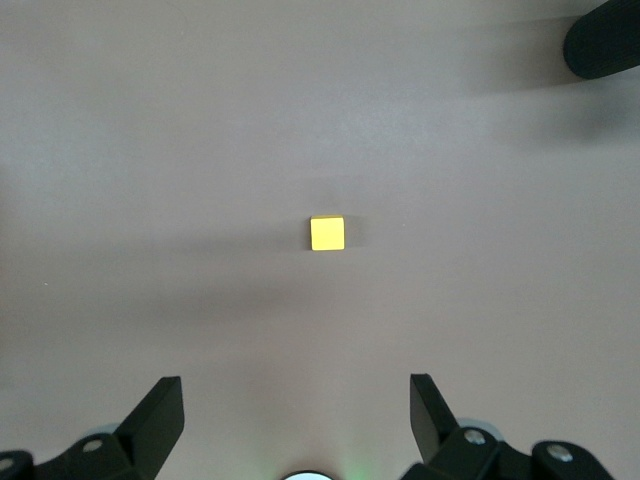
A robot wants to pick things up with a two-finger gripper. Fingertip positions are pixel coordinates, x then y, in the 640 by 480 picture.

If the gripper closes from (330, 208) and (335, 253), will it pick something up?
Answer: Yes

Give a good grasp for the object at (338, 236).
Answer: [[306, 231], [348, 230]]

